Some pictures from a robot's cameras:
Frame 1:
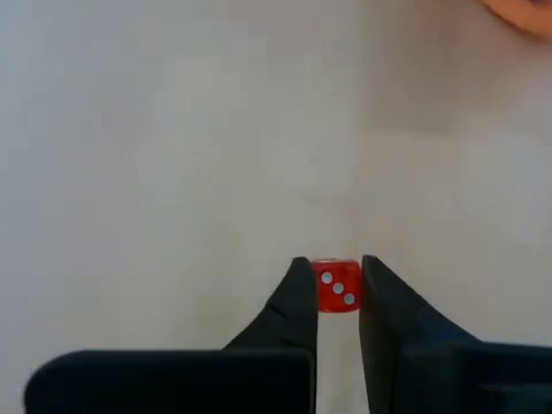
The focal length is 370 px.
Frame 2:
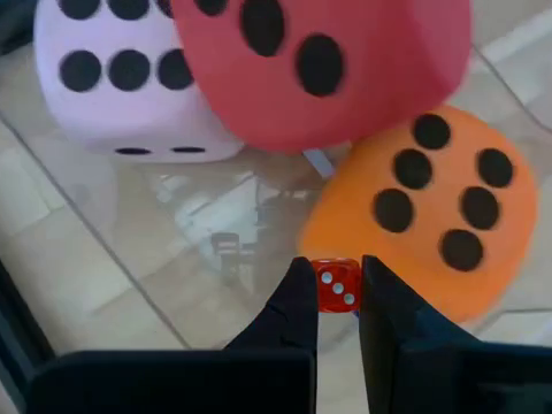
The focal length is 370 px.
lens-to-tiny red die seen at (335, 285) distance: 94 millimeters
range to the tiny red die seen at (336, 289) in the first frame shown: 93 millimeters
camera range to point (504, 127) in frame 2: 256 millimeters
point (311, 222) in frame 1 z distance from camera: 183 millimeters
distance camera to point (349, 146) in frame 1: 189 millimeters
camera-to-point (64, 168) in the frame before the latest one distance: 187 millimeters
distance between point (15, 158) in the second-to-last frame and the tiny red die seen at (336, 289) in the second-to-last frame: 179 millimeters
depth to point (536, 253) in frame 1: 181 millimeters
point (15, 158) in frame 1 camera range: 188 millimeters
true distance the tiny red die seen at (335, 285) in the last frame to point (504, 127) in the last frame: 231 millimeters
